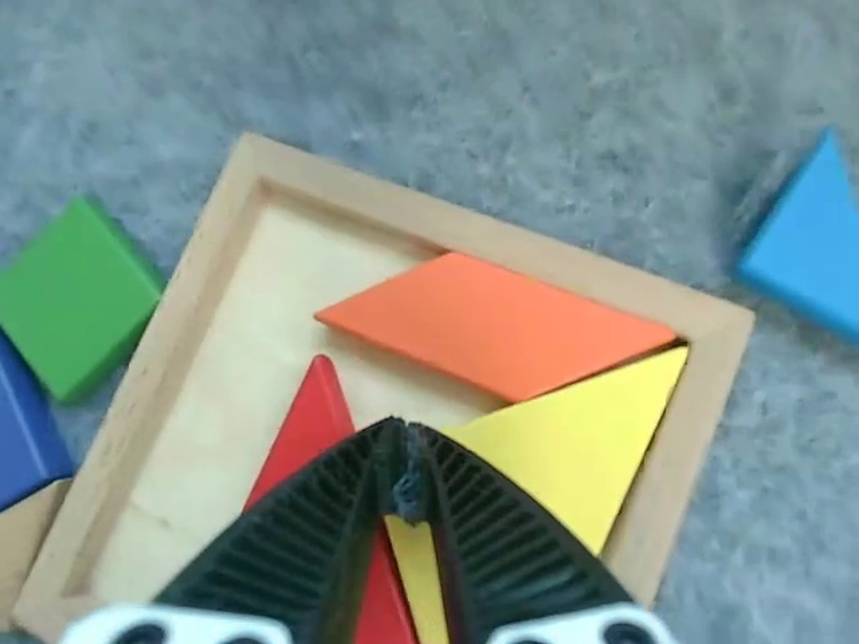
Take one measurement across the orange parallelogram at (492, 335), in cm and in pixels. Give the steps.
True size ≈ 2.8 cm
Opposite edges: (474, 385), (515, 273)
Size in pixels = √((515 - 474)² + (385 - 273)²) = 119 px
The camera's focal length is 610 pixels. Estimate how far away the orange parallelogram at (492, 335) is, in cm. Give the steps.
Distance from the camera = focal length × true size / size in pixels = 610 × 2.8 / 119 = 14.4 cm
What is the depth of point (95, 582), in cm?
15.3
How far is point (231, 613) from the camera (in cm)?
7.8
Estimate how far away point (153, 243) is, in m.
0.173
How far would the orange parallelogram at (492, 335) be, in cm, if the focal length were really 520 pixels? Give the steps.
Distance from the camera = focal length × true size / size in pixels = 520 × 2.8 / 119 = 12.2 cm
